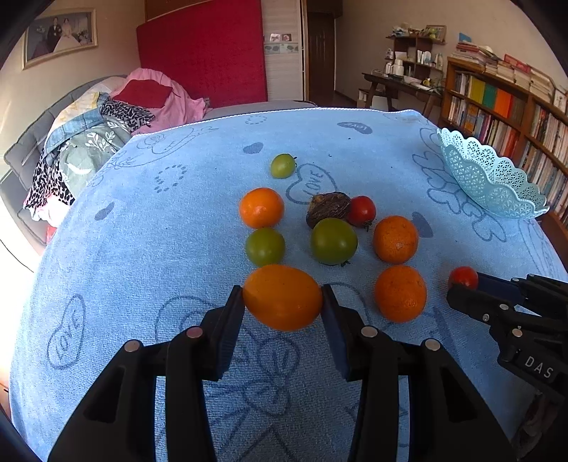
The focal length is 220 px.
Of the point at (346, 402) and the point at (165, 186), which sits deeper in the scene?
the point at (165, 186)

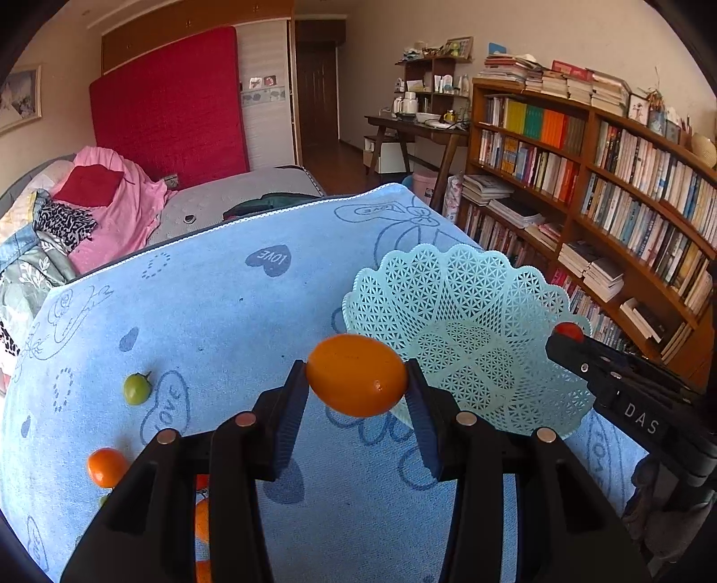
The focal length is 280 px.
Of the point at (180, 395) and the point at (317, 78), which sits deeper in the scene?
the point at (317, 78)

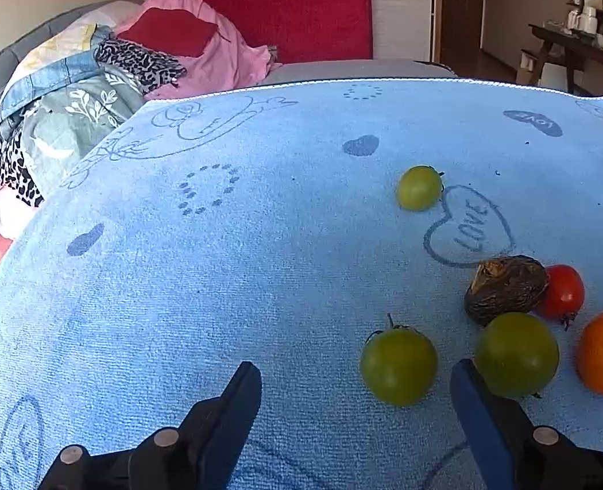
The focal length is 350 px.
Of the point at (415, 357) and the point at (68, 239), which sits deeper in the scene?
the point at (68, 239)

